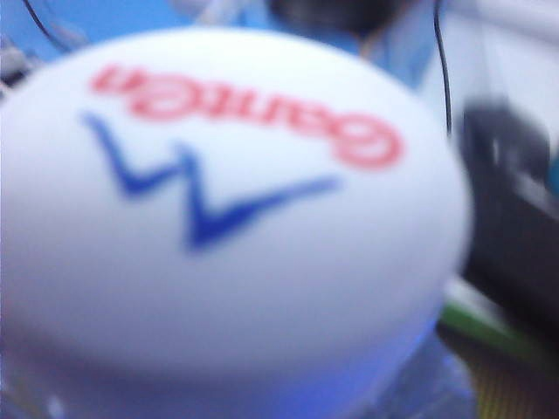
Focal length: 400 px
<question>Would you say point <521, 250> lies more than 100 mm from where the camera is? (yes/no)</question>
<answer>yes</answer>
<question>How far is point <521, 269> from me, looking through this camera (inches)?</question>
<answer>approximately 8.8 in</answer>
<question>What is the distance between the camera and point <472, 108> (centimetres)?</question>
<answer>approximately 35.4 cm</answer>
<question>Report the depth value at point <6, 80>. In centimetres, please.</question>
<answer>approximately 32.5 cm</answer>
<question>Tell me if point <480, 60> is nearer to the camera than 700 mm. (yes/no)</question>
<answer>yes</answer>
